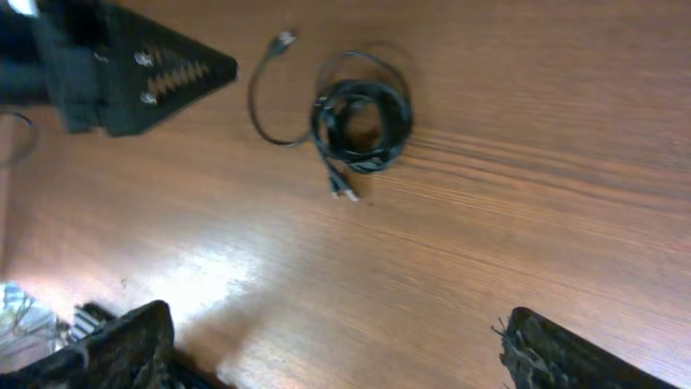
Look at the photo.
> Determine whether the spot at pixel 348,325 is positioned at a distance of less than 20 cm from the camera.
No
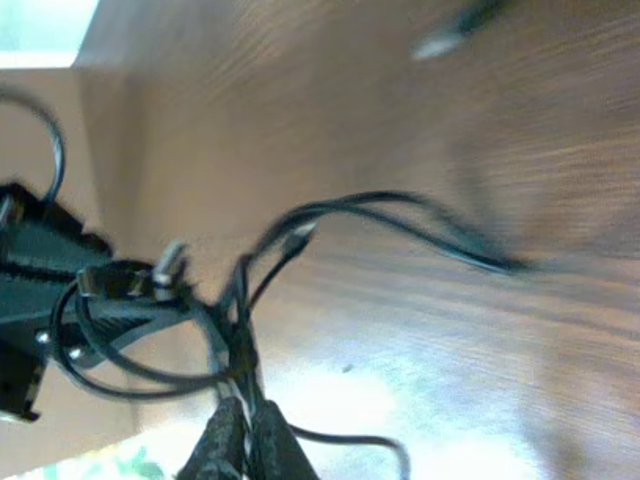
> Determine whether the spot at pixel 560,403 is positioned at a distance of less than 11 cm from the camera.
No
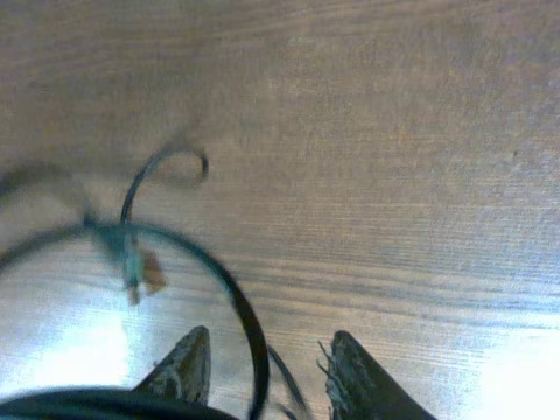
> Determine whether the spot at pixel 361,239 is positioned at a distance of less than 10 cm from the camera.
No
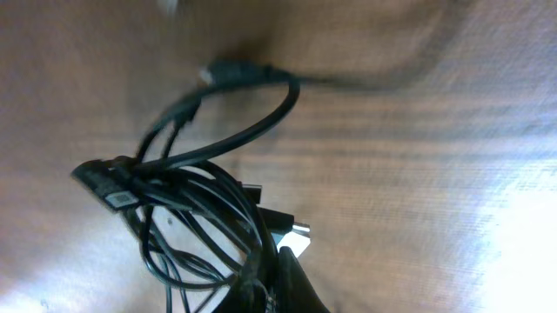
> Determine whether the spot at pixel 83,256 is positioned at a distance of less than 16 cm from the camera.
No
